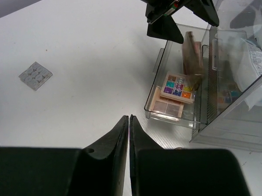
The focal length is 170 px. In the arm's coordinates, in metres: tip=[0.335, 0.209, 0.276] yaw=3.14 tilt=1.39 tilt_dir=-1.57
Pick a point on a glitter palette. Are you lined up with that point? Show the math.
Glitter palette: pixel (176, 87)
Spot straight below the gripper: (136, 164)
Offset right in the picture ~ 0.087 m
Offset up in the picture ~ 0.150 m
Picture right, in the arm's axes = (cos(yaw), sin(yaw)) = (cos(3.14), sin(3.14)) = (-1.000, 0.002)
Picture up, in the arm's axes = (-sin(yaw), cos(yaw)) = (-0.002, -1.000)
Move = offset right * picture right + offset up * picture up = 0.087 * (-1.000, 0.002) + 0.150 * (-0.002, -1.000) = (-0.087, -0.150) m
Goal = tip + move = (0.335, 0.209) + (-0.087, -0.150) = (0.248, 0.059) m
Length of the move = sqrt((-0.087)**2 + (-0.150)**2) = 0.173 m
Lined up (within 0.02 m)? 0.173 >= 0.02, so no
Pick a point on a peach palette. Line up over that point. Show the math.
Peach palette: pixel (166, 108)
Spot straight below the gripper: (136, 164)
Offset right in the picture ~ 0.065 m
Offset up in the picture ~ 0.104 m
Picture right, in the arm's axes = (cos(yaw), sin(yaw)) = (cos(3.14), sin(3.14)) = (-1.000, 0.002)
Picture up, in the arm's axes = (-sin(yaw), cos(yaw)) = (-0.002, -1.000)
Move = offset right * picture right + offset up * picture up = 0.065 * (-1.000, 0.002) + 0.104 * (-0.002, -1.000) = (-0.065, -0.104) m
Goal = tip + move = (0.335, 0.209) + (-0.065, -0.104) = (0.270, 0.105) m
Length of the move = sqrt((-0.065)**2 + (-0.104)**2) = 0.123 m
Lined up before moving (within 0.02 m)? 0.123 >= 0.02, so no
